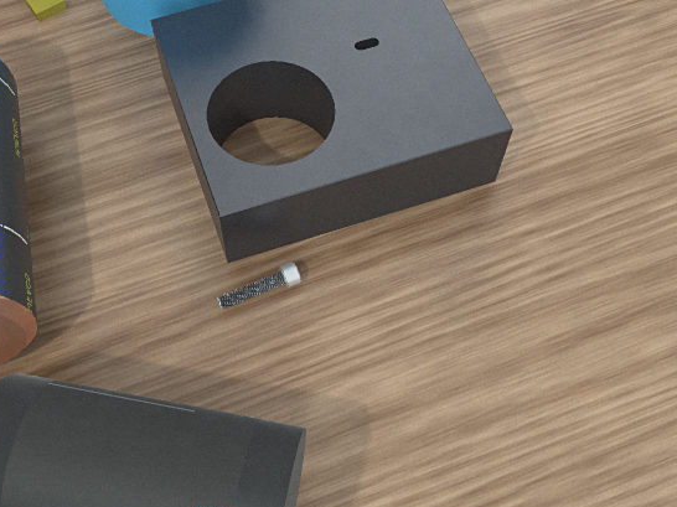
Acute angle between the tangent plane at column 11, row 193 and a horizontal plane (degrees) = 72°
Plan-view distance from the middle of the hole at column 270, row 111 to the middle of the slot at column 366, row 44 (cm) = 5.2 cm
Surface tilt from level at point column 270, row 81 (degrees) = 90°
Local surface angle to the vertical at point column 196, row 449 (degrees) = 71°
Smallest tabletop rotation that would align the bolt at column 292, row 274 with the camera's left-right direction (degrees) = 26°
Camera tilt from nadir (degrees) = 28°
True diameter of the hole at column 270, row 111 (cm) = 5.2 cm
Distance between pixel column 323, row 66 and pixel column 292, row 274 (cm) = 8.7 cm
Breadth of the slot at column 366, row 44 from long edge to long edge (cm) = 0.5 cm
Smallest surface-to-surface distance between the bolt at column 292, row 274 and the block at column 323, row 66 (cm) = 1.1 cm
